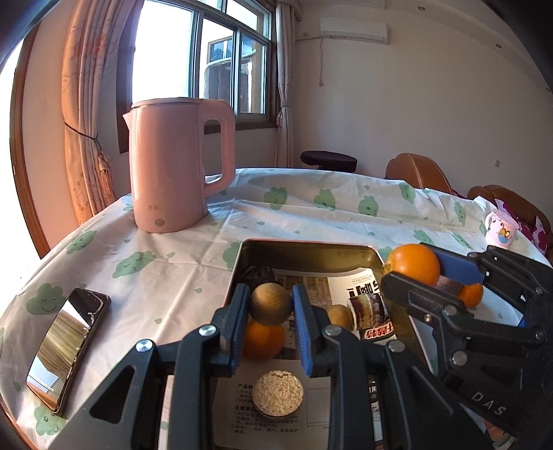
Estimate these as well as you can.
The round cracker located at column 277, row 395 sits 4 inches from the camera.
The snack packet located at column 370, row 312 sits 6 inches from the camera.
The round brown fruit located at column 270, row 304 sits 4 inches from the camera.
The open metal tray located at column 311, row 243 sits 9 inches from the camera.
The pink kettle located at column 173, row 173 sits 11 inches from the camera.
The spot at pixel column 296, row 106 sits 85 inches from the camera.
